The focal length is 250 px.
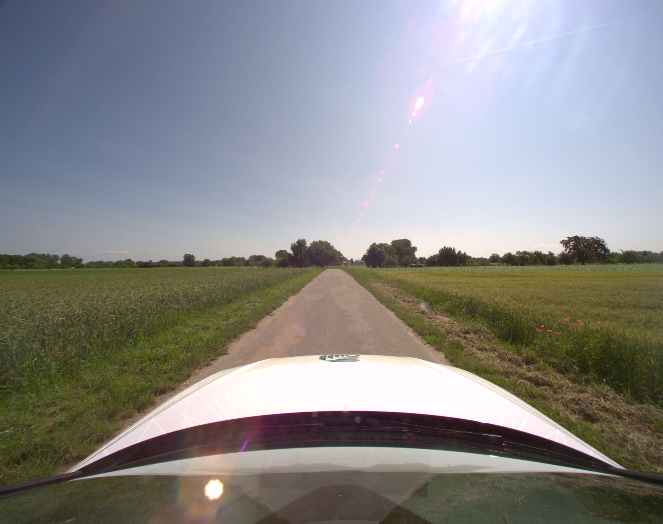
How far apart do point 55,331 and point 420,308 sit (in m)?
7.90

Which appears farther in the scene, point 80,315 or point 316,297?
point 316,297

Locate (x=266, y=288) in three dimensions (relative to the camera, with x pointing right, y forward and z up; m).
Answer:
(-3.56, 12.60, -1.42)

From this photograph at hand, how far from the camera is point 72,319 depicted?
4.26m

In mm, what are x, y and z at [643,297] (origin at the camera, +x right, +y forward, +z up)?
(10320, 8330, -1238)

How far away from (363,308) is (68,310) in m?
6.84

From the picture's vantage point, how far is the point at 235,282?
12270 millimetres

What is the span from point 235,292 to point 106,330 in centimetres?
526

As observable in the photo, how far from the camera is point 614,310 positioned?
594cm

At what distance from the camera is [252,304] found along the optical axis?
873cm

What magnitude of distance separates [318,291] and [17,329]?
9843 millimetres

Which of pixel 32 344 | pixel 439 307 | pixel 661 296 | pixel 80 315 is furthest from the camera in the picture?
pixel 661 296

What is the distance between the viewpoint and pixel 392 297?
31.0ft

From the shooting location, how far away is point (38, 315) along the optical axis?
15.7 feet

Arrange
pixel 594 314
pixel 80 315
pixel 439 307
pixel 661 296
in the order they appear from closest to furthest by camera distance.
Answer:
pixel 80 315, pixel 594 314, pixel 439 307, pixel 661 296

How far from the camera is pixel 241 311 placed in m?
7.51

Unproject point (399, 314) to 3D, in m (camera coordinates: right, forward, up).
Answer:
(1.76, 6.85, -1.47)

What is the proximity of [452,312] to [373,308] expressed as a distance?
90.7 inches

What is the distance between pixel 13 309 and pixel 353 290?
36.1ft

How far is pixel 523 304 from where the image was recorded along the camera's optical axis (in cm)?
562

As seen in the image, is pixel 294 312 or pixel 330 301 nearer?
pixel 294 312

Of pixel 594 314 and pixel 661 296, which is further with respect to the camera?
pixel 661 296

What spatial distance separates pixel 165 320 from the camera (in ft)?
17.5
